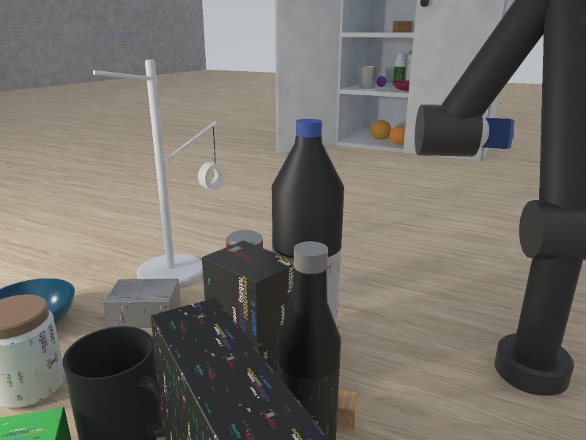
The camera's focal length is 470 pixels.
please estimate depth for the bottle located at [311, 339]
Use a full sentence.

The range from the camera to the bottle located at [311, 339] is 41.8 centimeters.

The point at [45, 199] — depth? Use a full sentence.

The point at [45, 199] appears at a camera distance of 122.8 centimeters.

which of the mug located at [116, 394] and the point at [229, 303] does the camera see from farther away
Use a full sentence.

Seen from the camera, of the mug located at [116, 394] and the point at [229, 303] the further one is the point at [229, 303].

